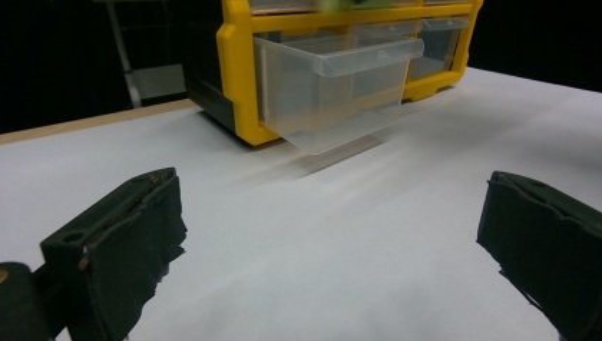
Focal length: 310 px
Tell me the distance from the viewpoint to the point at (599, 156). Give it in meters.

Roughly 0.304 meters.

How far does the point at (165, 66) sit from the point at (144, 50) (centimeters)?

Roughly 11.9 centimeters.

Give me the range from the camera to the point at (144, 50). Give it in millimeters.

Roughly 1461 millimeters.

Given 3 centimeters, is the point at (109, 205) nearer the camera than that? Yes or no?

No.

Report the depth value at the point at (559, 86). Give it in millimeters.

Roughly 501 millimeters.

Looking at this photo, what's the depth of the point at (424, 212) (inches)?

Roughly 9.0 inches.

